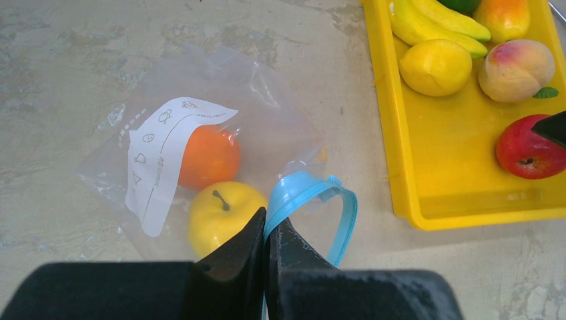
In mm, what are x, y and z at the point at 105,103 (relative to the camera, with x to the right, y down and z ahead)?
(-209, -68, 325)

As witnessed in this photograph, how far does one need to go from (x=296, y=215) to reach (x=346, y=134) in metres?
0.119

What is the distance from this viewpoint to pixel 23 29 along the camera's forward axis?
0.328 m

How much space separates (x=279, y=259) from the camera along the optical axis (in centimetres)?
8.0

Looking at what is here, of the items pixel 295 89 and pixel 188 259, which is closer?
pixel 188 259

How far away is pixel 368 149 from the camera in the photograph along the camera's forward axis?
0.364 meters

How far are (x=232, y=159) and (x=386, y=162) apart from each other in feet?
0.652

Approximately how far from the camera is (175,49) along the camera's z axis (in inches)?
13.83

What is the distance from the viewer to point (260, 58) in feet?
1.203

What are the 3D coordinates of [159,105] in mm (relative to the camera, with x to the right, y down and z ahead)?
(-150, -67, 335)

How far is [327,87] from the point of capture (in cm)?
37.3

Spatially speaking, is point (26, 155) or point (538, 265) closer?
point (26, 155)

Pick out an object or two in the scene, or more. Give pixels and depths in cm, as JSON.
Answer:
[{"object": "yellow fruit", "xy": [223, 217], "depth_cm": 23.7}, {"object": "zip-top bag", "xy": [219, 86], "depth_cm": 35.0}]

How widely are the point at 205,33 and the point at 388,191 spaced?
30.5 centimetres

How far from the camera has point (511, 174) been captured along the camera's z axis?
0.385 meters

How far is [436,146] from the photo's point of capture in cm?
37.7

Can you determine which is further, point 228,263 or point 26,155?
point 26,155

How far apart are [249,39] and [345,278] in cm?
38.3
